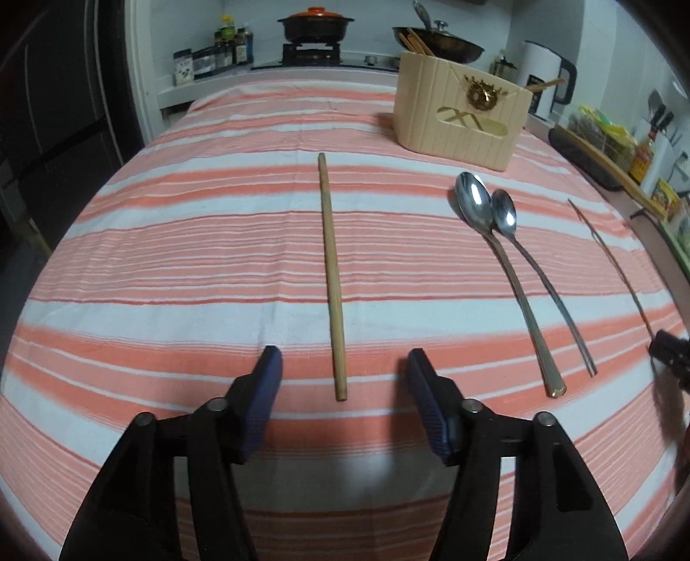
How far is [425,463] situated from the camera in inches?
3.75

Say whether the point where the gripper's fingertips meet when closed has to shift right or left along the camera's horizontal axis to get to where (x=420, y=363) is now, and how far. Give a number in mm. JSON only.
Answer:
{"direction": "right", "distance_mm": 33}

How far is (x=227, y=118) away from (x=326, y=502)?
49.5 cm

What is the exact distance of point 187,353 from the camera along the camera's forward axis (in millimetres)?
120

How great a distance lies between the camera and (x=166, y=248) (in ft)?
0.542

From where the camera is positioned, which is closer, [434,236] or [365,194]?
[434,236]

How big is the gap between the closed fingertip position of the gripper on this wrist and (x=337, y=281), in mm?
45

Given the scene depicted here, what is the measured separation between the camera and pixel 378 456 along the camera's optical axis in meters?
0.097

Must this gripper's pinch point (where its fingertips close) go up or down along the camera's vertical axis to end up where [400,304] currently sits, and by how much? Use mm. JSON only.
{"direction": "up", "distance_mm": 24}

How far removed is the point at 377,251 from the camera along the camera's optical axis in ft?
0.568

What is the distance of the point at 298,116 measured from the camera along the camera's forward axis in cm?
34.7

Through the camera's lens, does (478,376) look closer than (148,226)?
Yes

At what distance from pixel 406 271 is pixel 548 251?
157 millimetres

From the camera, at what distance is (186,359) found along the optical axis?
118 millimetres

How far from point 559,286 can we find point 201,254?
277mm

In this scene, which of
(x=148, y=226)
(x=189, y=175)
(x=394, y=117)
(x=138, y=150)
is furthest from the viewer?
(x=138, y=150)

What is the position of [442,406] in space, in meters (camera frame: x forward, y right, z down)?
(0.078, 0.033, 0.040)

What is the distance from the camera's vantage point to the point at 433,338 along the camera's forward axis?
0.446 ft

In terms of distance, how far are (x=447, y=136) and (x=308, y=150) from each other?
165mm

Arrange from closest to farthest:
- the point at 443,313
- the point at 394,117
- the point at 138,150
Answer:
1. the point at 443,313
2. the point at 394,117
3. the point at 138,150

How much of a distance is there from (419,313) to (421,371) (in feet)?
0.169

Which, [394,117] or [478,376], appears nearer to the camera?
[478,376]

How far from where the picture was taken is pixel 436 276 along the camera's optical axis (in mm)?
163

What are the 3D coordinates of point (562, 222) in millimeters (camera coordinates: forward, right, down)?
(231, 262, -74)

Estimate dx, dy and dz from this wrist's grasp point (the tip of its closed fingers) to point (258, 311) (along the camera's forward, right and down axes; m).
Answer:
(0.009, -0.046, -0.021)

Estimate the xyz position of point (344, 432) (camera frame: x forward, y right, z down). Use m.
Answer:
(0.104, 0.001, 0.064)

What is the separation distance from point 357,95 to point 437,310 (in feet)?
1.723
